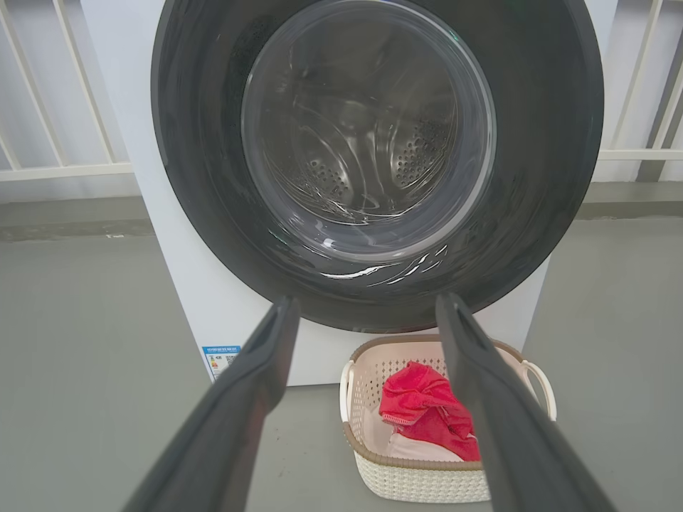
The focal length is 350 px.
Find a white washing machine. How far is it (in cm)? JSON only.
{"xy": [361, 134], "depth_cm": 46.5}
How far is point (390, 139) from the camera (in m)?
0.466
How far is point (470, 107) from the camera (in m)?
0.418
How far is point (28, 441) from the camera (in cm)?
57.6
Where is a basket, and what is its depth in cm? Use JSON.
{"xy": [403, 478], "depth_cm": 42.2}
